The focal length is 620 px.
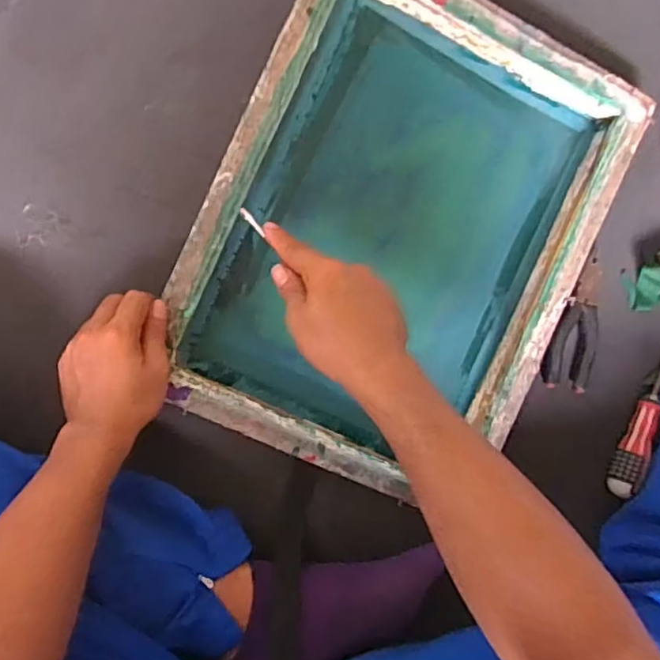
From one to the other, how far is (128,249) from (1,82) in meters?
0.175

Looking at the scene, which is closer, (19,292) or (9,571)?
(9,571)

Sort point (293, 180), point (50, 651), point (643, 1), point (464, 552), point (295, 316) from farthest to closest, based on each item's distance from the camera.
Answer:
point (643, 1) > point (293, 180) > point (295, 316) > point (464, 552) > point (50, 651)

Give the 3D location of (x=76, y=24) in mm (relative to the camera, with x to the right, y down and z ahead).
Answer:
(-225, -268, 526)

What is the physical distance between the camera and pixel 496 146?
64.5 centimetres

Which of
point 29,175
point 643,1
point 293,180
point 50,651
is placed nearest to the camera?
point 50,651

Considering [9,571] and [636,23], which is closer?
[9,571]

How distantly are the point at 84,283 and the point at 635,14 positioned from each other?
617mm

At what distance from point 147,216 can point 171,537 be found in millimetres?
296

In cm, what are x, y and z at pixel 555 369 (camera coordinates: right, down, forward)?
(22.7, 4.1, 65.7)

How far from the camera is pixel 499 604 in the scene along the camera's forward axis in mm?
411

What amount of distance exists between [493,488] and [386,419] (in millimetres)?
84

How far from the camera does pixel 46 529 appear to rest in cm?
40.6

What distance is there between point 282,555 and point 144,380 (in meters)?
0.219

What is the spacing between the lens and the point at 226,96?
57.9 centimetres

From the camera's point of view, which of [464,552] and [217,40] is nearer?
[464,552]

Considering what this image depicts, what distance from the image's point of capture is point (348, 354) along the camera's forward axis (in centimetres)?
45.4

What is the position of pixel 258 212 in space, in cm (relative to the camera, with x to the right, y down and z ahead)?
(-7.1, -11.2, 58.7)

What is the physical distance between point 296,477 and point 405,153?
34.1 cm

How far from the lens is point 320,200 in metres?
0.606

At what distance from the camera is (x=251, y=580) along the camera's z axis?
0.557m

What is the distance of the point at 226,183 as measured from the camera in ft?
1.801

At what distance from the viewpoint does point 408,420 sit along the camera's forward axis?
438 millimetres
